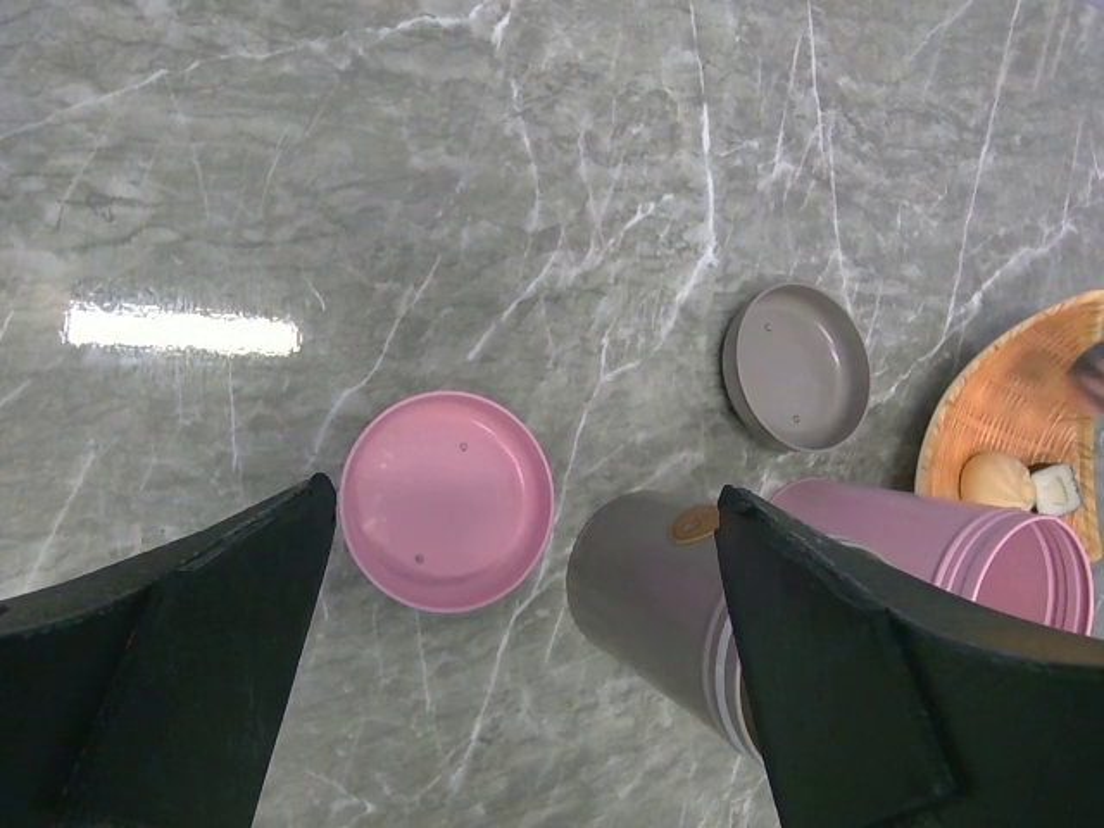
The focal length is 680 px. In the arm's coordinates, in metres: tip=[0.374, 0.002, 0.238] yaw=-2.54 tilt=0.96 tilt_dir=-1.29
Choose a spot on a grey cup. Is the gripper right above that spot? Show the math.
Grey cup: at (664, 595)
Going straight down, the gripper lands at: (368, 453)
Error right in the picture ≈ 0.123 m
Error up in the picture ≈ -0.064 m
Picture right, in the arm's axes = (cos(yaw), sin(yaw)) = (cos(-2.54), sin(-2.54)) = (-0.824, -0.566)
Picture up, in the arm's axes = (-sin(yaw), cos(yaw)) = (0.566, -0.824)
Move = error right * picture right + error up * picture up = 0.123 * (-0.824, -0.566) + (-0.064) * (0.566, -0.824) = (-0.138, -0.017) m
Target = tip + move = (0.374, 0.002) + (-0.138, -0.017) = (0.236, -0.015) m
Length of the move = sqrt((-0.138)^2 + (-0.017)^2) = 0.139 m
Lined up (within 0.02 m)? 0.139 >= 0.02, so no
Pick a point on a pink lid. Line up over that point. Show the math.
Pink lid: at (444, 501)
Going straight down, the gripper lands at: (368, 453)
Error right in the picture ≈ 0.041 m
Error up in the picture ≈ -0.026 m
Picture right, in the arm's axes = (cos(yaw), sin(yaw)) = (cos(-2.54), sin(-2.54)) = (-0.824, -0.566)
Picture up, in the arm's axes = (-sin(yaw), cos(yaw)) = (0.566, -0.824)
Move = error right * picture right + error up * picture up = 0.041 * (-0.824, -0.566) + (-0.026) * (0.566, -0.824) = (-0.049, -0.002) m
Target = tip + move = (0.374, 0.002) + (-0.049, -0.002) = (0.325, 0.000) m
Length of the move = sqrt((-0.049)^2 + (-0.002)^2) = 0.049 m
Lined up before the move (within 0.02 m)? 0.049 >= 0.02, so no
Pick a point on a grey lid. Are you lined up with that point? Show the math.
Grey lid: at (797, 366)
Going straight down, the gripper lands at: (368, 453)
Error right in the picture ≈ 0.284 m
Error up in the picture ≈ 0.057 m
Picture right, in the arm's axes = (cos(yaw), sin(yaw)) = (cos(-2.54), sin(-2.54)) = (-0.824, -0.566)
Picture up, in the arm's axes = (-sin(yaw), cos(yaw)) = (0.566, -0.824)
Move = error right * picture right + error up * picture up = 0.284 * (-0.824, -0.566) + 0.057 * (0.566, -0.824) = (-0.202, -0.208) m
Target = tip + move = (0.374, 0.002) + (-0.202, -0.208) = (0.172, -0.206) m
Length of the move = sqrt((-0.202)^2 + (-0.208)^2) = 0.290 m
Lined up (within 0.02 m)? 0.290 >= 0.02, so no
